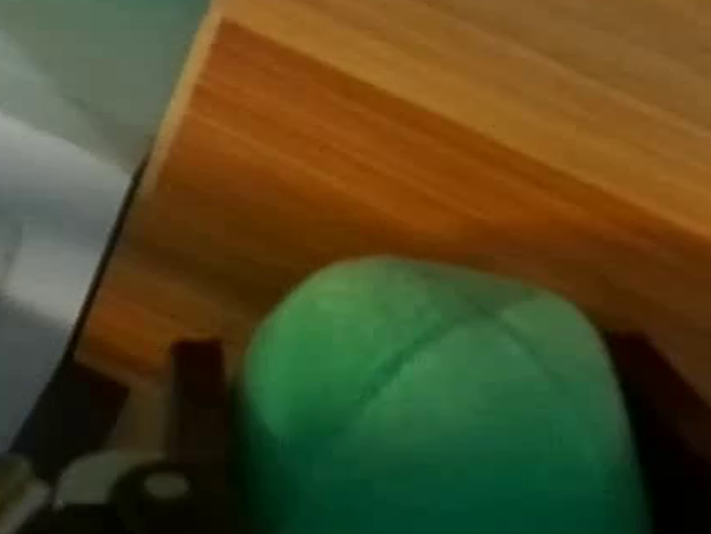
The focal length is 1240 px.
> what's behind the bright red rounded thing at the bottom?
it's green, not red, and there's a wooden surface behind it
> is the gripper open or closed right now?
can't really tell, it's too dark and blurry
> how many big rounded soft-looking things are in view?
one
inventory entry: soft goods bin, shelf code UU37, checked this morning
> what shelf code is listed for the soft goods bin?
UU37
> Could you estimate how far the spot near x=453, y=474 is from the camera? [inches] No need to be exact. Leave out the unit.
5
